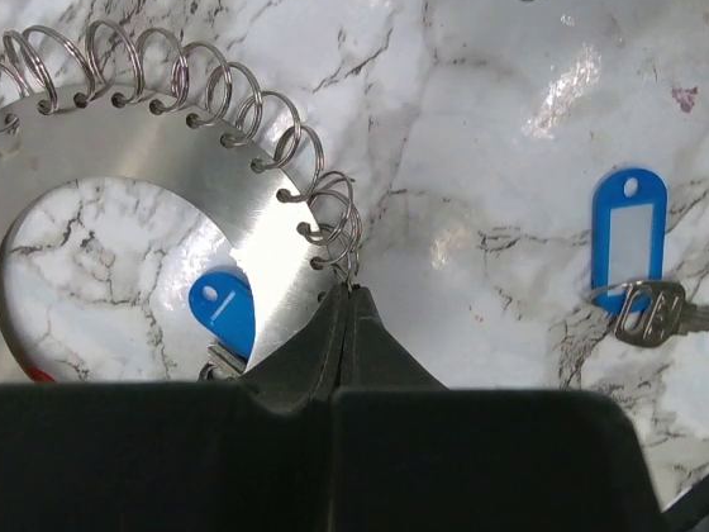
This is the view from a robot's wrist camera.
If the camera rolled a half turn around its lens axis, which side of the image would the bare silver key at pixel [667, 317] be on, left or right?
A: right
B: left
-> B
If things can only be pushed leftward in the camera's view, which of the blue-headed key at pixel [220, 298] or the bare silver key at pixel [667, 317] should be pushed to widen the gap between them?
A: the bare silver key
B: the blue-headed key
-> B
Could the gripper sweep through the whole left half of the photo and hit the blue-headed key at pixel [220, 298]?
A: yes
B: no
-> A
